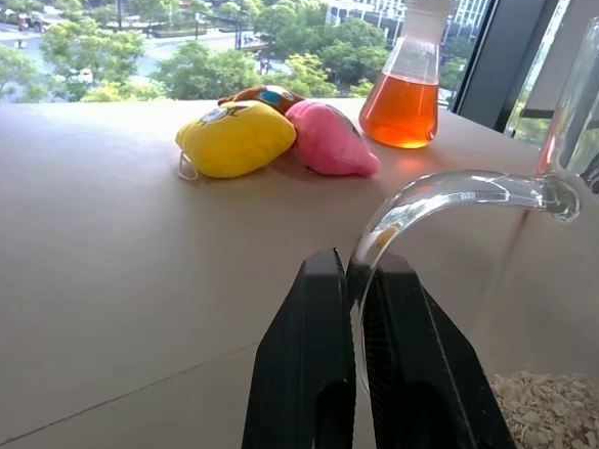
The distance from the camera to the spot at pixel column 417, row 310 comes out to 7 cm.
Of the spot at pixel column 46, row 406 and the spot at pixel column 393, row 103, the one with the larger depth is the spot at pixel column 393, row 103.
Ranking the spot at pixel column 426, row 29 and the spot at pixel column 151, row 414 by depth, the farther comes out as the spot at pixel column 426, row 29.
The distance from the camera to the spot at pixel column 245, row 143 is 33 cm.
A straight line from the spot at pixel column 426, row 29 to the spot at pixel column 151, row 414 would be 46 cm long.
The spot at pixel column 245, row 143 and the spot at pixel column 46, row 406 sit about 23 cm from each other.
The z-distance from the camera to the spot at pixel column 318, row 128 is 36 cm.
